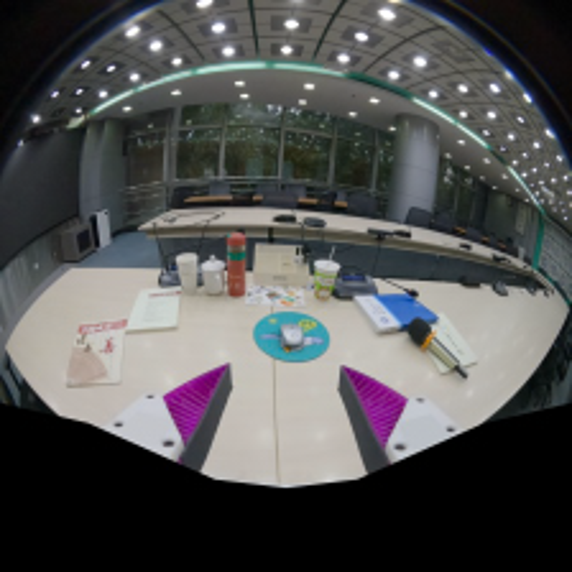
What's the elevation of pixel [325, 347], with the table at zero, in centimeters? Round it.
0 cm

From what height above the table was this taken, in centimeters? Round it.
42 cm

